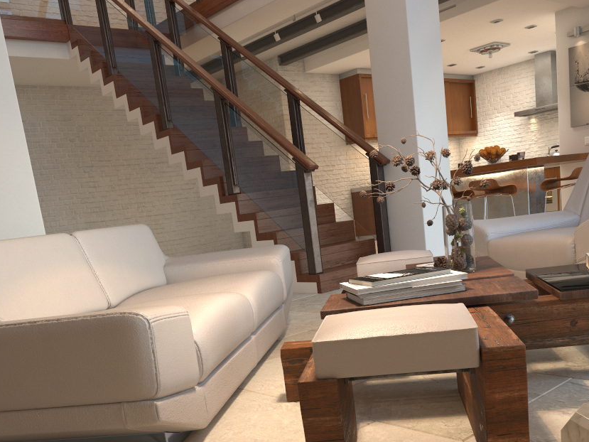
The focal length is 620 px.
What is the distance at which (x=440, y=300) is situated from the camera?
2.00 metres

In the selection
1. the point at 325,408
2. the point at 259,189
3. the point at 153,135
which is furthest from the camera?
the point at 153,135

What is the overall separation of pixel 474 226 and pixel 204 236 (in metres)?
7.70

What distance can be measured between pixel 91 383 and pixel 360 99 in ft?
31.5

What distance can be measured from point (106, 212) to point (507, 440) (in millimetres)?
9097

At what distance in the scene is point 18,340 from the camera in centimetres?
168

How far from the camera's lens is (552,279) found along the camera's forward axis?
236cm

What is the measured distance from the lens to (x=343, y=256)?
5743mm

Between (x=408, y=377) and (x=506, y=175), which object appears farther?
(x=506, y=175)

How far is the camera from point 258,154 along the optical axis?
570cm

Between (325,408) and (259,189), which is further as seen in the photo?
(259,189)

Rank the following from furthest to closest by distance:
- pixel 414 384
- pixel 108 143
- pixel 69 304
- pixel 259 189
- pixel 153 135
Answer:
pixel 108 143 > pixel 153 135 > pixel 259 189 > pixel 69 304 > pixel 414 384

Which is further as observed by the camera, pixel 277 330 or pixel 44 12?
pixel 44 12

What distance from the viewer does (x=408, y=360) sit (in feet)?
4.81

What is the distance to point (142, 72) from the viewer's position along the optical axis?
7035mm

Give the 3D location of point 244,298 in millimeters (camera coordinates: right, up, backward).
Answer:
(-217, -331, -2649)

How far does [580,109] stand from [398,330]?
8.18 metres

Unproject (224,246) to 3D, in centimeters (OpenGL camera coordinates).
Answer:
(-125, -47, -1121)

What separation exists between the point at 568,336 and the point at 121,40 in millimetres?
6325

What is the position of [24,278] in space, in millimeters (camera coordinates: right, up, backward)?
(-1020, -218, -2349)

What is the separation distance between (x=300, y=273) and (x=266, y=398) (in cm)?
299

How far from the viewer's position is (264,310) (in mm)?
2974

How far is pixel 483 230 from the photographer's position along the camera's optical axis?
3.65 meters
